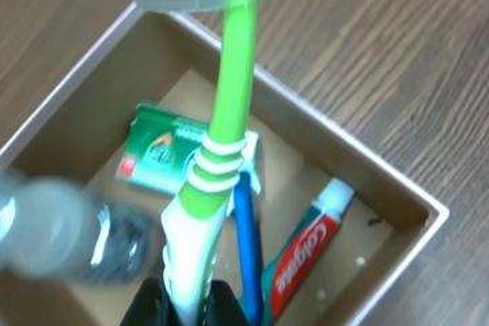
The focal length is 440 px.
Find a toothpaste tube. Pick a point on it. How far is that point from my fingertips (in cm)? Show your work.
Where the fingertips would meet: pixel (187, 297), depth ≈ 9.5 cm
Toothpaste tube: pixel (285, 273), depth ≈ 27.0 cm
Ahead = object depth − fingertip depth = 27.0 − 9.5 = 17.5 cm
Right of the fingertips ≈ 5.9 cm
Down from the fingertips ≈ 4.7 cm
Straight-line distance = √(ahead² + right² + down²) = √(17.5² + 5.9² + 4.7²) = 19.1 cm
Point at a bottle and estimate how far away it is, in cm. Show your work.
Pixel: (31, 227)
Edge pixels: (10, 268), (48, 178)
Size in pixels = √((48 − 10)² + (268 − 178)²) = 98 px
Real size ≈ 4.3 cm
Distance = focal length × real size ÷ size in pixels = 440 × 4.3 ÷ 98 = 19.3 cm
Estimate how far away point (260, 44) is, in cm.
33.1
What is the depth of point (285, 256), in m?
0.273
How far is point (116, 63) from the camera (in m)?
0.260
